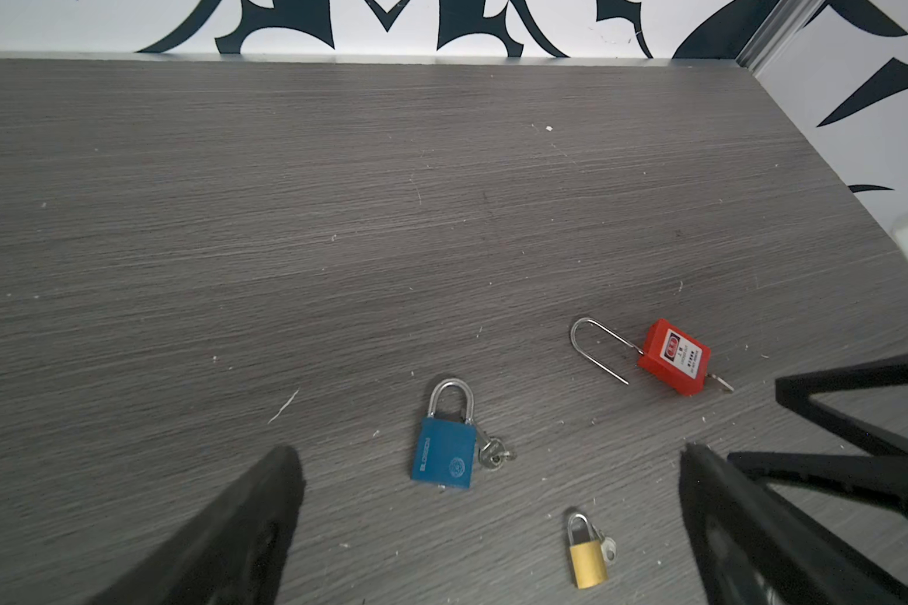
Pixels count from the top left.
If the brass padlock at (590, 570) slid straight away from the gripper, which way would it move across this image, right or left?
Right.
If objects are stored in an array ordered by image column, with index 0 at the left, which gets the last index: the blue padlock at (446, 444) or the red padlock at (671, 356)?
The red padlock.
With x increasing to the right across the image, is the x-coordinate of the red padlock at (671, 356) greater than that of the blue padlock at (446, 444)?
Yes.
Holding the gripper still, which way must the brass padlock at (590, 570) be shifted, left or right as the camera sees it, to end up at the gripper?
Left.
